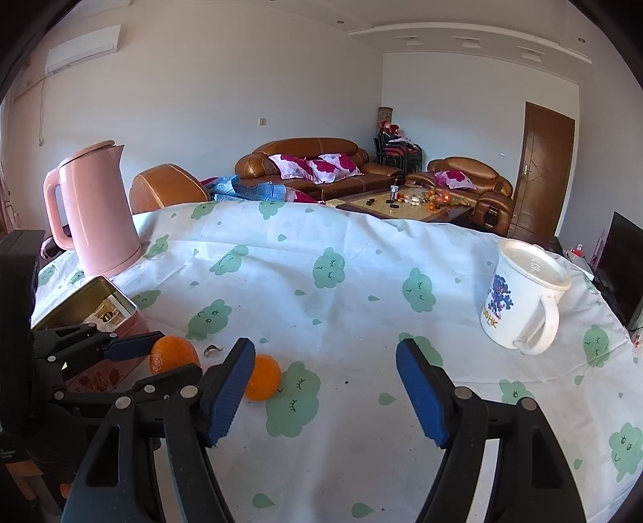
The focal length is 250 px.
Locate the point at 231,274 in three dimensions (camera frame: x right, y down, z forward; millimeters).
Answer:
(-126, -4, 319)

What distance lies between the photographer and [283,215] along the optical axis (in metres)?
0.364

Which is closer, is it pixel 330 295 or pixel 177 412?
pixel 177 412

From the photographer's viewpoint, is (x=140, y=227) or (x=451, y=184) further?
(x=451, y=184)

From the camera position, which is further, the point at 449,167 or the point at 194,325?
the point at 449,167

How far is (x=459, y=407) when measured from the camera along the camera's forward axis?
6.5 centimetres

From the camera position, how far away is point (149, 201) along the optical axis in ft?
3.517

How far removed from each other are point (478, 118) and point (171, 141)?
413.3cm

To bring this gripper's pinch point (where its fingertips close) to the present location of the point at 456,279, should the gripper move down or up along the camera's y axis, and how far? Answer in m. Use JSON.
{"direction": "up", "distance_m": 0.034}

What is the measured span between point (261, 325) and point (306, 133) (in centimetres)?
331.8

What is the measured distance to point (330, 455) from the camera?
0.447 ft

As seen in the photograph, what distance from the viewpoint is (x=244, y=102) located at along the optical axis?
7.008 feet

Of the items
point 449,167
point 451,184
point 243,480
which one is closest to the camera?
point 243,480

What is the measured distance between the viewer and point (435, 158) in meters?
3.485

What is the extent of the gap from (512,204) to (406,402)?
3.478 m

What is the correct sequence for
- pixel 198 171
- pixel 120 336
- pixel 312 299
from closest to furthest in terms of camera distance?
1. pixel 120 336
2. pixel 312 299
3. pixel 198 171

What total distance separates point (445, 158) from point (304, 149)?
214.4 cm

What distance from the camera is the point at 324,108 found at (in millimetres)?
2916

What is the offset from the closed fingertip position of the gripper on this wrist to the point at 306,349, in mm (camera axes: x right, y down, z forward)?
(-18, 29, 89)

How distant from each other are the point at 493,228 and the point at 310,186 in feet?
7.082

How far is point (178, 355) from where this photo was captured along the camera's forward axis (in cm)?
14.8

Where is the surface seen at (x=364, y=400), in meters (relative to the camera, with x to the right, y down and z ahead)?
(0.031, 0.096, 0.173)

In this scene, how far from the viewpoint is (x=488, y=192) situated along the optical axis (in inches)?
103.84

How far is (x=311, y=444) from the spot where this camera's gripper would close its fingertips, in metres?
0.082

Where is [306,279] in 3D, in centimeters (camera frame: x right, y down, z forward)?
(-2.2, 0.2, 31.2)

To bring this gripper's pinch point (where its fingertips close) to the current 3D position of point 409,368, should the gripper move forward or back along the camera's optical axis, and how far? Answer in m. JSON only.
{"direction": "back", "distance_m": 0.032}

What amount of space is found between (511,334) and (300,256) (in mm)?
284
